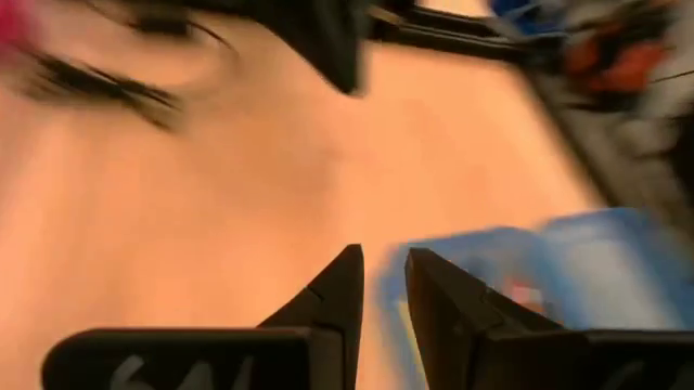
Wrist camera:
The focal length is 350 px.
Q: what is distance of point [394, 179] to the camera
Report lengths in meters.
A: 0.327 meters
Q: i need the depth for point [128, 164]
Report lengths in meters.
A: 0.262 meters
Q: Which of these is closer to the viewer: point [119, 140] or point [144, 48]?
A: Point [119, 140]
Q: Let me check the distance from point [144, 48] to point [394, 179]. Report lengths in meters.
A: 0.268 meters
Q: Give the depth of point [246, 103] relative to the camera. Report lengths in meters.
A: 0.330 meters
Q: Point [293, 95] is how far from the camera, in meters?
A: 0.353 meters
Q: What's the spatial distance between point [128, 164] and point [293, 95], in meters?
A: 0.162 meters
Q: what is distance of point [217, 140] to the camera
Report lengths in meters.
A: 0.297 meters
